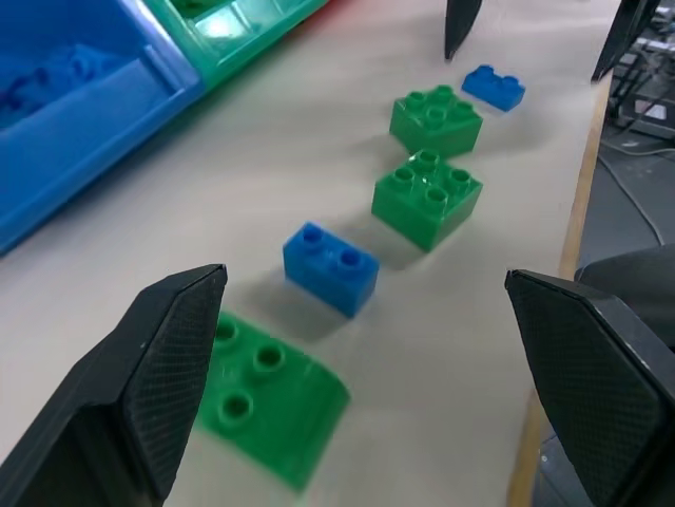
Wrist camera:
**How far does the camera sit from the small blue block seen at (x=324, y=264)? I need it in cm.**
15

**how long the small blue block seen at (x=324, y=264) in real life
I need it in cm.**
4

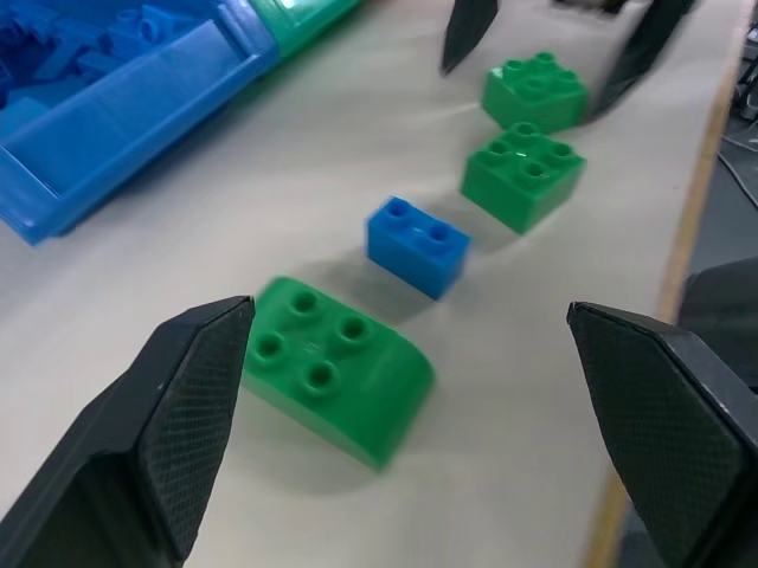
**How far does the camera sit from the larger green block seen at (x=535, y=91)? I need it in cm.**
19

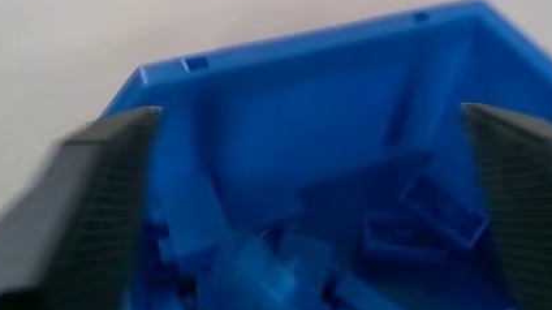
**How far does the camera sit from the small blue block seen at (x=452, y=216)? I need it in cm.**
21

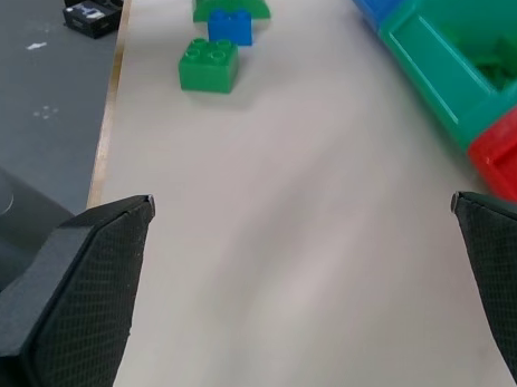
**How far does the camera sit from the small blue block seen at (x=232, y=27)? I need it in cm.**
32

